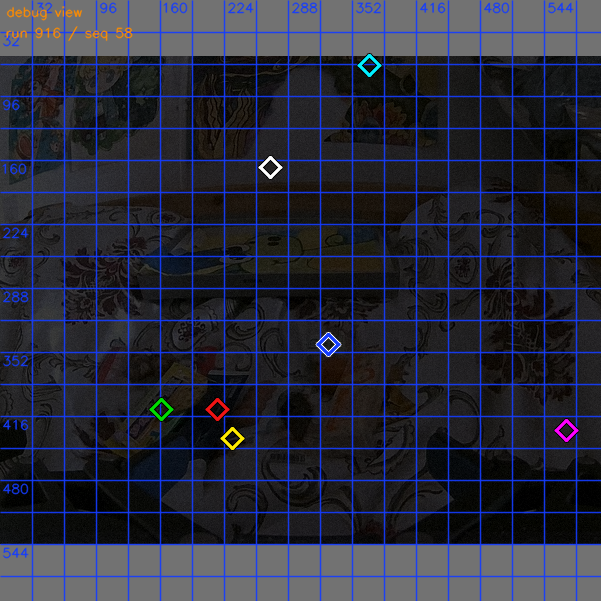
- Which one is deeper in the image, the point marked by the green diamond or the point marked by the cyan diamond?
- The point marked by the cyan diamond
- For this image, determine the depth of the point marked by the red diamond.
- 304 millimetres
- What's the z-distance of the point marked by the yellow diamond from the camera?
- 288 millimetres
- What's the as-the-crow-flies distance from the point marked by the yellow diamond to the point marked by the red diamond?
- 30 millimetres
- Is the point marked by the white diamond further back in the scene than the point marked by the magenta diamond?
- Yes
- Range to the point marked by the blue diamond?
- 392 millimetres
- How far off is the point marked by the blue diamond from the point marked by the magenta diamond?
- 253 millimetres
